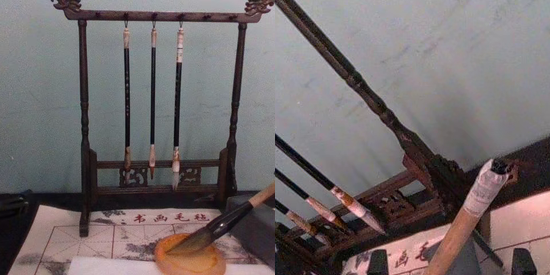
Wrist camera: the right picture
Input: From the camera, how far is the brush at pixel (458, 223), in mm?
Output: Looks like 188 millimetres.
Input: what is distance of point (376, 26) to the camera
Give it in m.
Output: 0.348 metres, roughly.
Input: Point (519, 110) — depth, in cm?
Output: Close to 36.8 centimetres.
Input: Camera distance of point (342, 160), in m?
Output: Looks like 0.492 metres.
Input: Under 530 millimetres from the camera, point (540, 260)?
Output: yes
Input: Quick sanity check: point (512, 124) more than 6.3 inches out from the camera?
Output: yes
